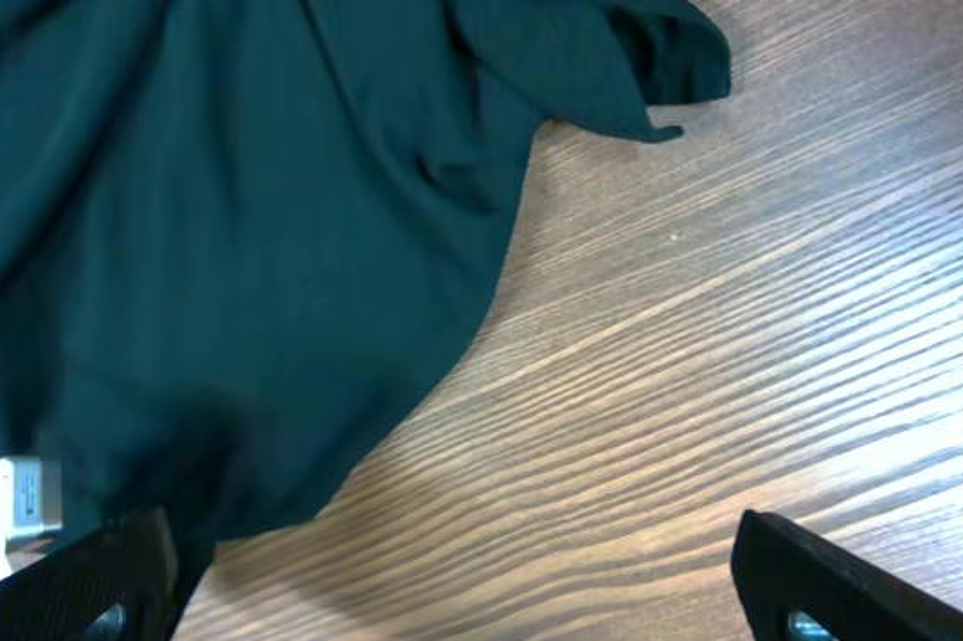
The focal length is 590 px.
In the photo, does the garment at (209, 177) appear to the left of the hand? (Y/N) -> Y
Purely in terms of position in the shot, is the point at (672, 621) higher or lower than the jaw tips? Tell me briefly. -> The point at (672, 621) is lower in the shot.
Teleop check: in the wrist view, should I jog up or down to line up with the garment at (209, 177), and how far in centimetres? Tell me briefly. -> 1.0 centimetres up in the tool frame.
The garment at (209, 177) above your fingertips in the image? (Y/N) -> Y.
